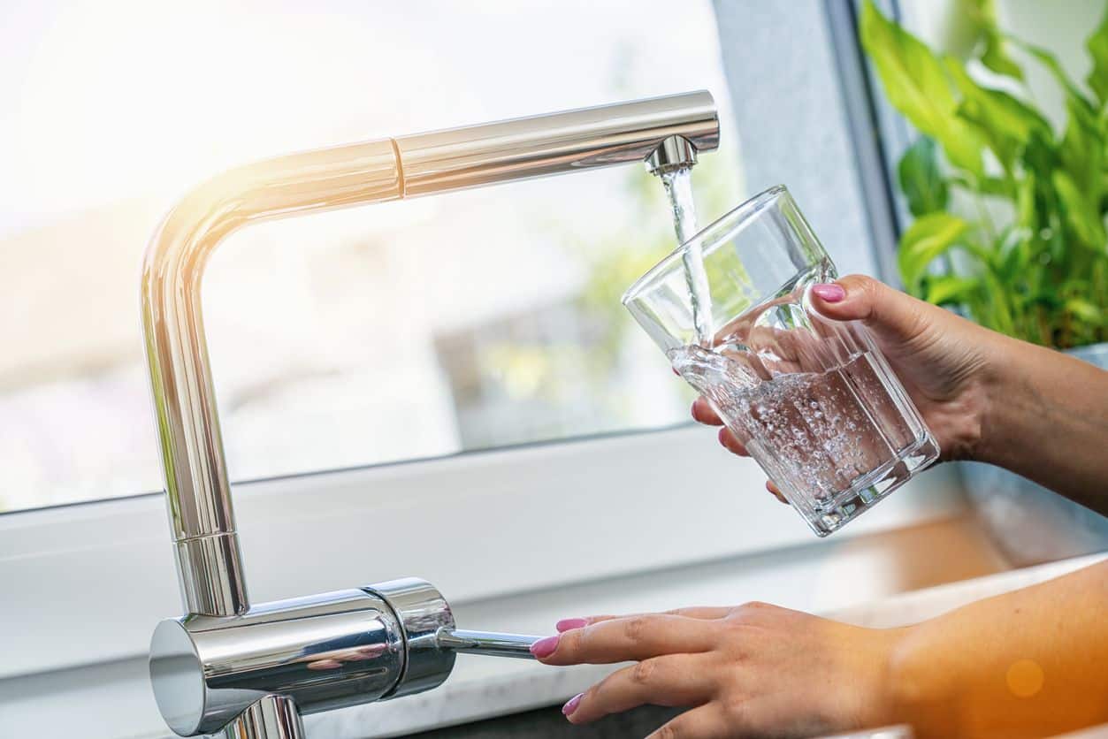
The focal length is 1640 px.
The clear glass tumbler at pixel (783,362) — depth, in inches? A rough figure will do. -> 25 inches or so.
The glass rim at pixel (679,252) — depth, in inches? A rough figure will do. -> 24 inches or so.
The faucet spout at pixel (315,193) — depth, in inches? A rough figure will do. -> 24 inches or so.
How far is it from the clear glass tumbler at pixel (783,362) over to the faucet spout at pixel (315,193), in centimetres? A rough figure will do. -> Looks like 19 centimetres.
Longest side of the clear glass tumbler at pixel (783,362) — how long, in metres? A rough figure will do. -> close to 0.13 metres
